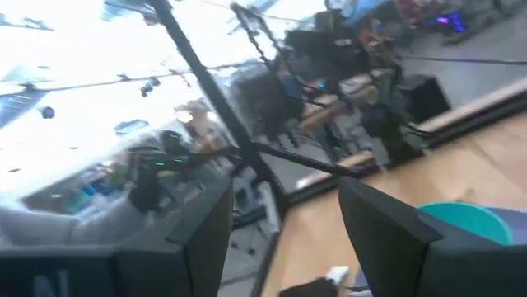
The bowl @ (461, 218) sits 0.326 meters from the gripper's fingertips.
